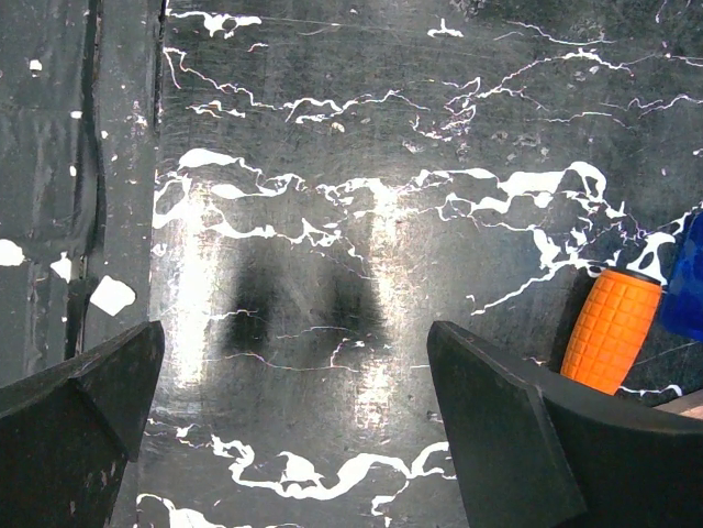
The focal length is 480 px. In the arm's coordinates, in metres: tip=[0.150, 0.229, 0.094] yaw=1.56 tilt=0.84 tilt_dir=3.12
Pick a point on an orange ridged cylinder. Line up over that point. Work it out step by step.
Orange ridged cylinder: at (618, 312)
Going straight down, the gripper lands at: (292, 303)
Gap right in the image ≈ 0.142 m
Gap up in the image ≈ -0.002 m
Image right, in the arm's axes = (cos(yaw), sin(yaw)) = (cos(1.56), sin(1.56)) = (0.011, 1.000)
Image up, in the arm's axes = (-sin(yaw), cos(yaw)) = (-1.000, 0.011)
Move = gap right · image right + gap up · image up = 0.142 · (0.011, 1.000) + (-0.002) · (-1.000, 0.011) = (0.004, 0.142) m
Target = tip + move = (0.150, 0.229) + (0.004, 0.142) = (0.154, 0.371) m
Distance to move = √(0.004² + 0.142²) = 0.142 m
Already lined up (within 0.02 m)? 0.142 ≥ 0.02, so no
